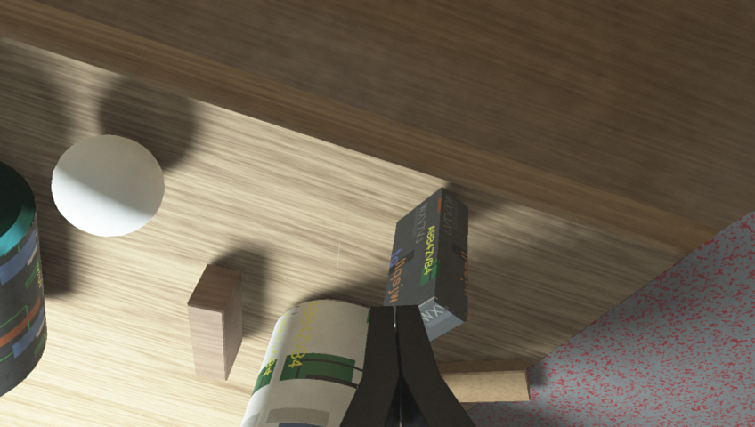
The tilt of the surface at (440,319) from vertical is 90°.
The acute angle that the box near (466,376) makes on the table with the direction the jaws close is 15°.
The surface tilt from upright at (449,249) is 0°.
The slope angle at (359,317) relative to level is 90°.
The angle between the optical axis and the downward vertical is 41°.
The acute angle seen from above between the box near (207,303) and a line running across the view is 81°.
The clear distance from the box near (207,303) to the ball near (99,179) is 4.5 cm.
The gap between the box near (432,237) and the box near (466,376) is 9.0 cm.
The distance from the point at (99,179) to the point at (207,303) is 8.0 cm.
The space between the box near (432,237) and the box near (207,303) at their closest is 8.7 cm.
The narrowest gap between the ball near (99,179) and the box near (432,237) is 9.5 cm.
